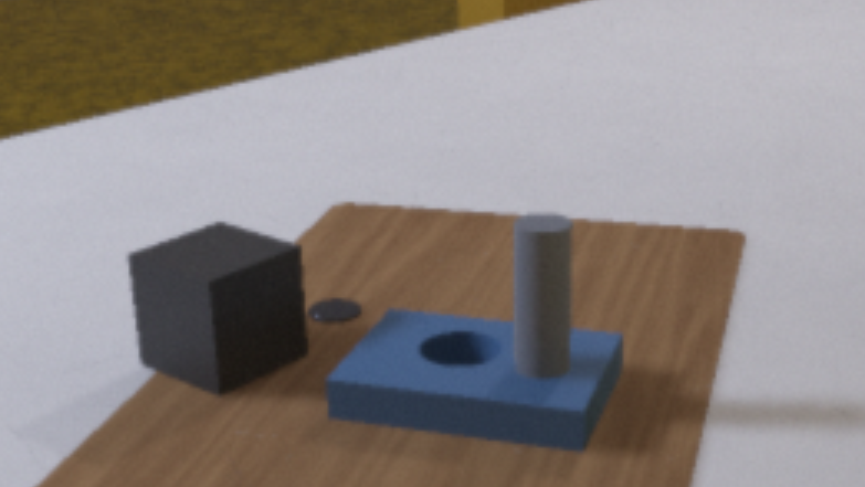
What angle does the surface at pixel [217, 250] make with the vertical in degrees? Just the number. 90
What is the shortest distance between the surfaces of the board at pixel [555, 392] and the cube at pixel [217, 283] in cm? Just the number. 3.2
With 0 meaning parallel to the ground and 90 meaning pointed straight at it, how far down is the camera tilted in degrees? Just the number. 20
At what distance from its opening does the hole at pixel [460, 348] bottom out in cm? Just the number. 1.5
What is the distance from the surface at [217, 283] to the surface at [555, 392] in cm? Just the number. 14.5
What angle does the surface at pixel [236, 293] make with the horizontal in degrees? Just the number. 89
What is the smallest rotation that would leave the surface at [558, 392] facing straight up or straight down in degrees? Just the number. 3
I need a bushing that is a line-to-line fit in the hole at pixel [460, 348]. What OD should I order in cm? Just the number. 3.5
